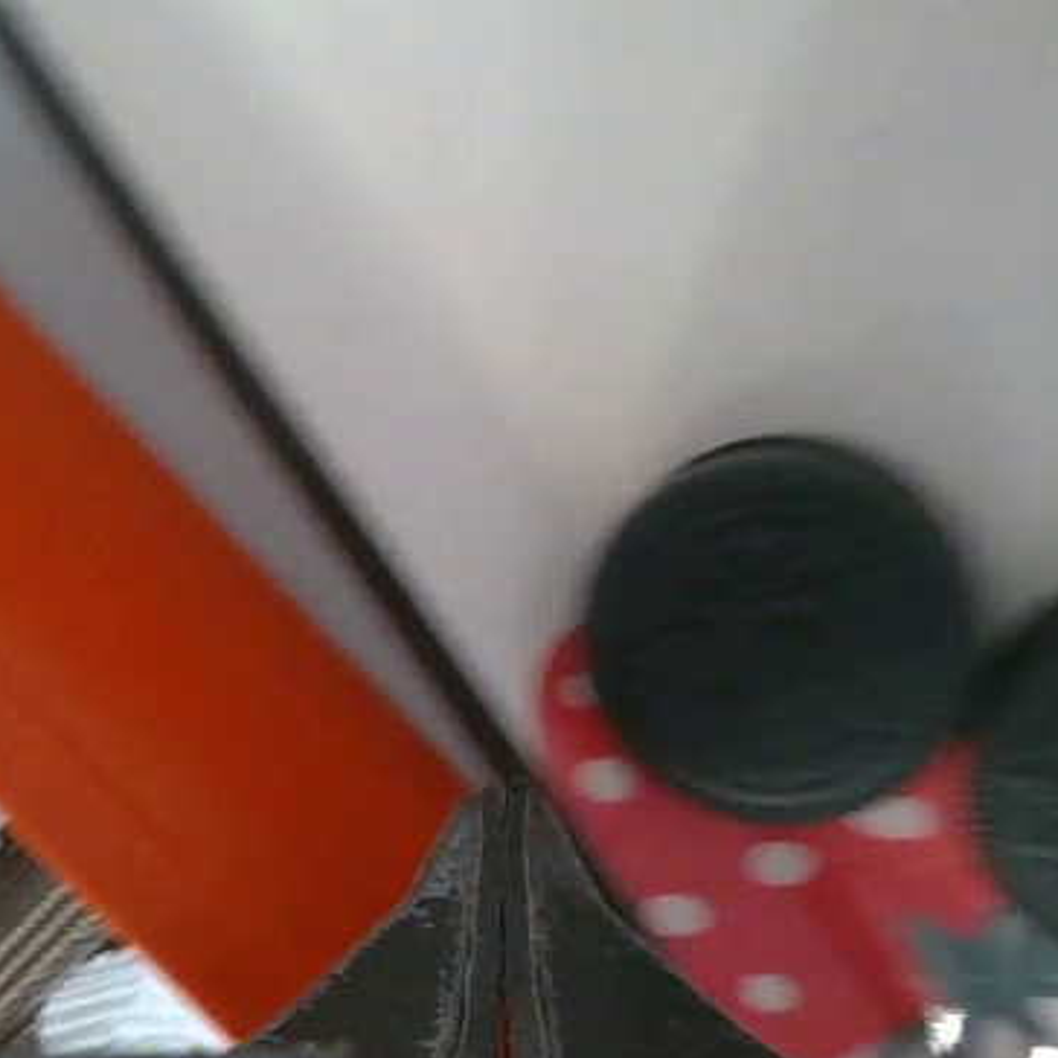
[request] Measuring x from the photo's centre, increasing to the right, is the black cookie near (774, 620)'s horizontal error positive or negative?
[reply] positive
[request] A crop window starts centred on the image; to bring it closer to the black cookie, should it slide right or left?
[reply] right
